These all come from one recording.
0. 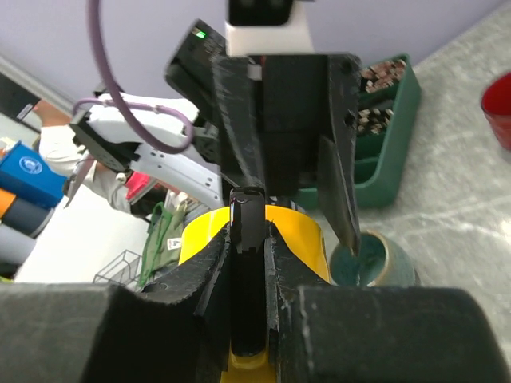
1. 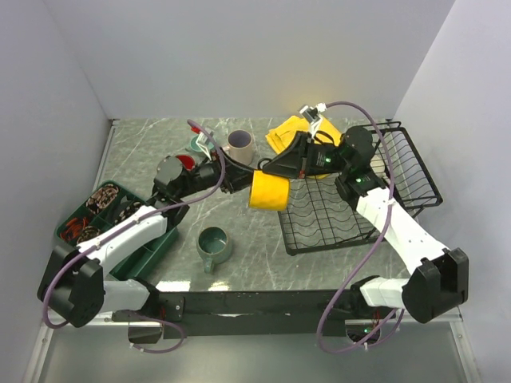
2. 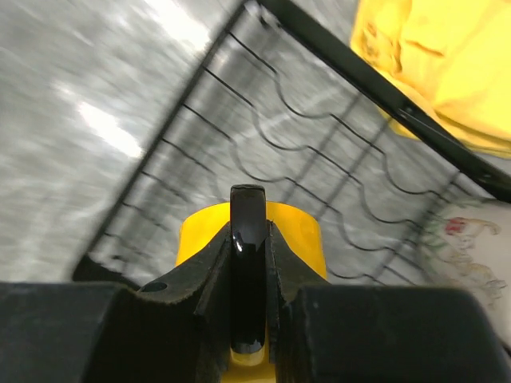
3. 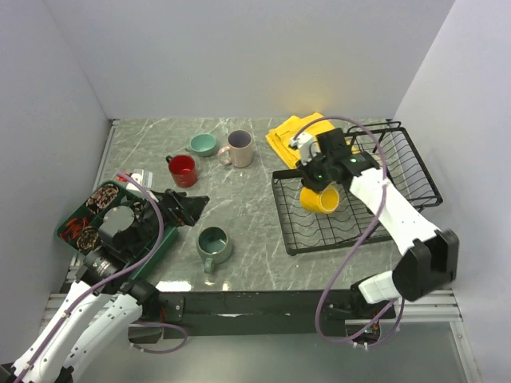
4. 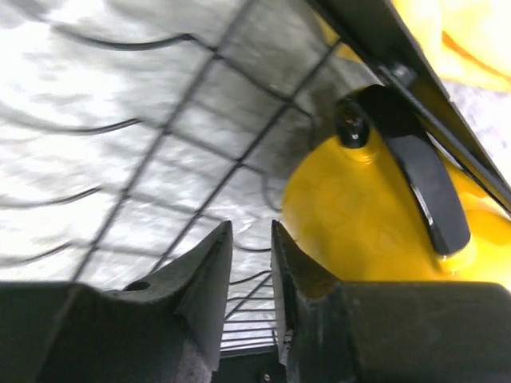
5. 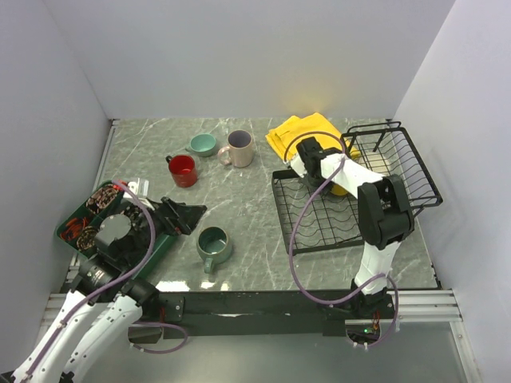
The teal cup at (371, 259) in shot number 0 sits 47.3 centimeters from the camera.
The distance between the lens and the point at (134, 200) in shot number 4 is 16.7 centimeters.
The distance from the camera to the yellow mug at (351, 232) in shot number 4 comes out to 12.5 centimeters.
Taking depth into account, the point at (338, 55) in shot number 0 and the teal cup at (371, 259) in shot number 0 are 35.7 centimeters apart.
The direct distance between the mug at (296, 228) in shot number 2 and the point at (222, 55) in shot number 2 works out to 20.0 centimeters.
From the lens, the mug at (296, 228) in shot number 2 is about 16.6 centimeters away.
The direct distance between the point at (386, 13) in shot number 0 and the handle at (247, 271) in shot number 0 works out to 71.1 centimeters.
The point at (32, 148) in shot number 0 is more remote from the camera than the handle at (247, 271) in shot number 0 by 229.0 centimeters.
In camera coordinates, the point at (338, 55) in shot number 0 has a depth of 19.4 centimeters.
